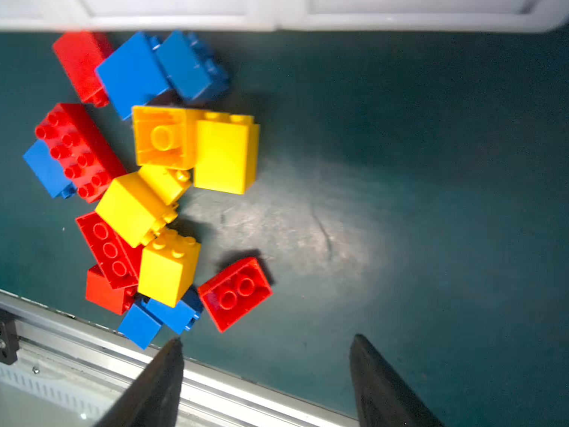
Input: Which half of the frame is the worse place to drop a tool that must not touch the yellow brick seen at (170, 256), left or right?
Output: left
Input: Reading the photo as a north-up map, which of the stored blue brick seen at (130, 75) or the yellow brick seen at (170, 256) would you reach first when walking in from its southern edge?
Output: the yellow brick
